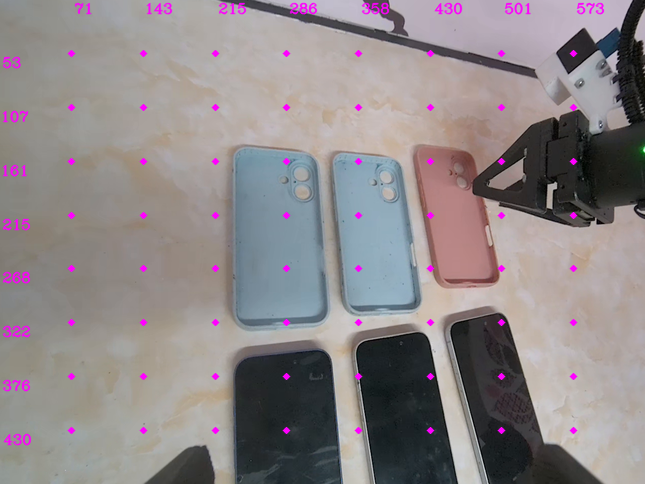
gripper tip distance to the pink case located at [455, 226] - 30.1 cm.
